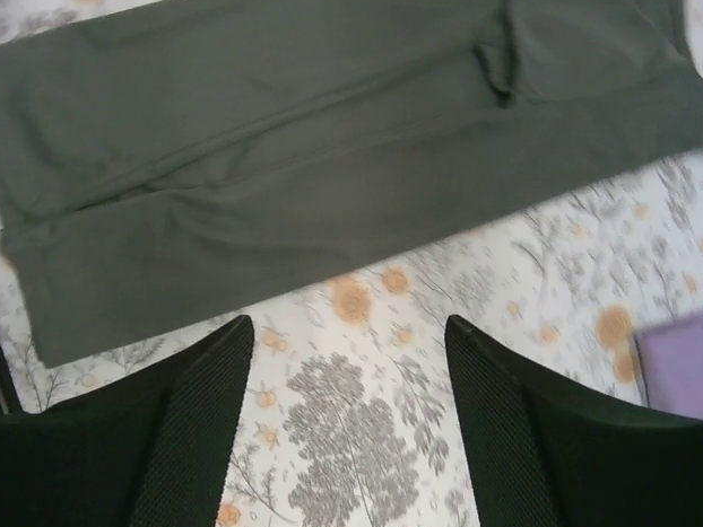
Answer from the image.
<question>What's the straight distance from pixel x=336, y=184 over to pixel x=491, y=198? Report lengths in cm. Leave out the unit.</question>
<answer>13.0</answer>
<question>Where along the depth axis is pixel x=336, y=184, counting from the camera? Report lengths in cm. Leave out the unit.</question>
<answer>34.0</answer>
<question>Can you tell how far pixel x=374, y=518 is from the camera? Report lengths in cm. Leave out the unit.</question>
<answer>35.7</answer>
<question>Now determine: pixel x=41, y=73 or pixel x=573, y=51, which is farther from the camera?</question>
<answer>pixel x=573, y=51</answer>
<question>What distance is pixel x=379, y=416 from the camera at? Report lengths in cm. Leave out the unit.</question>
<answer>35.4</answer>
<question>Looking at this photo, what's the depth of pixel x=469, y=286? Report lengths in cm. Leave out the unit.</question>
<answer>36.6</answer>
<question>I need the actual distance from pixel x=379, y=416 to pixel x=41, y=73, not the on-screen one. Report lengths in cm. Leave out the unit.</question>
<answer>34.6</answer>
